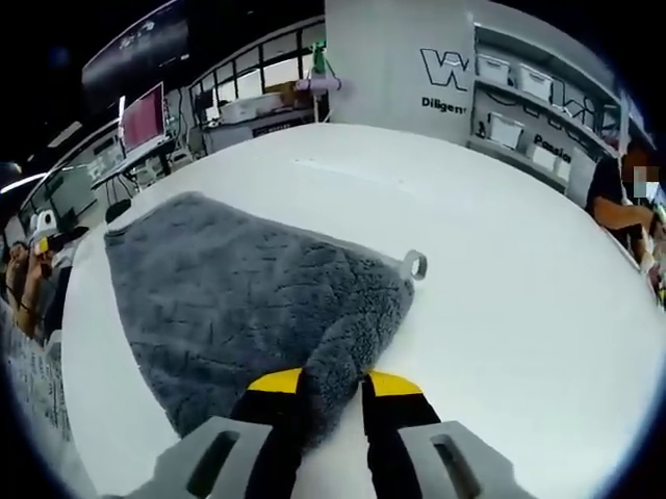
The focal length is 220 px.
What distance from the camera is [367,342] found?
11.2 cm

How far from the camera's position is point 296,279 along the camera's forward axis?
0.491ft

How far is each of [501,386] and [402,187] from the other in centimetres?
31.3

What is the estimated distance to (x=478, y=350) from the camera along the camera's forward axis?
13.6 cm

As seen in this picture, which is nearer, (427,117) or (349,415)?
(349,415)

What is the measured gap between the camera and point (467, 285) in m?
0.18

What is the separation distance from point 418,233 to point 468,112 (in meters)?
2.31

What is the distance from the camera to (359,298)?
12.9cm

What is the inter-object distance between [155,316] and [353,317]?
0.15 metres

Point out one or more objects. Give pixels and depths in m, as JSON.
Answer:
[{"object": "white desk", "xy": [500, 269], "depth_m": 0.195}, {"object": "grey towel", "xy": [239, 303], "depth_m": 0.141}]

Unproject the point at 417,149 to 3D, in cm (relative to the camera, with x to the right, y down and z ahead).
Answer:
(23.8, -33.6, 53.4)

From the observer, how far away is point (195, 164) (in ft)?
1.93

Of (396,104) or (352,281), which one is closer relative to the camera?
(352,281)

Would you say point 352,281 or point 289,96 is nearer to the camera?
point 352,281

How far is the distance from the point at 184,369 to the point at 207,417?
35mm

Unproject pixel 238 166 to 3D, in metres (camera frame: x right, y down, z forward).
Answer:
(-0.239, -0.247, 0.469)

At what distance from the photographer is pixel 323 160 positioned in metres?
0.45

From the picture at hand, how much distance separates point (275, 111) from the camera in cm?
196.8
